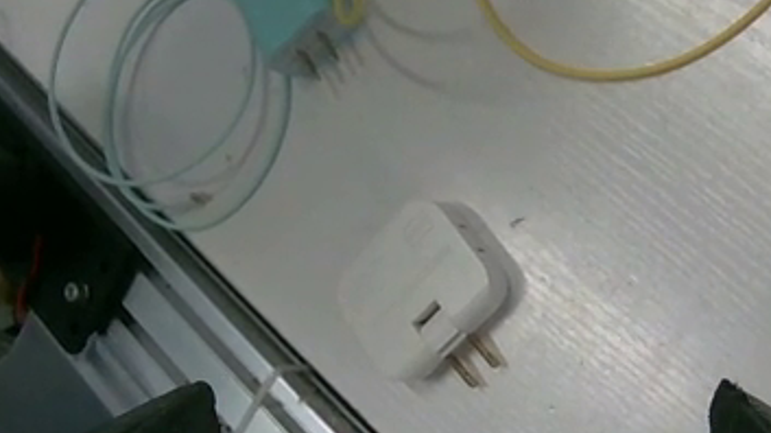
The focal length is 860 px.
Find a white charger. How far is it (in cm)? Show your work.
Location: (420, 294)
Opposite edges: (372, 241), (497, 366)
Span in the image = sqrt((497 - 372)^2 + (366 - 241)^2) = 177 px
Real span: about 7.3 cm
Distance from the camera = focal length * real span / span in the image = 860 * 7.3 / 177 = 35.5 cm
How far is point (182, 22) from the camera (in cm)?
43.5
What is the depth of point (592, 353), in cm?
32.1
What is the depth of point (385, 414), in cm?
36.7
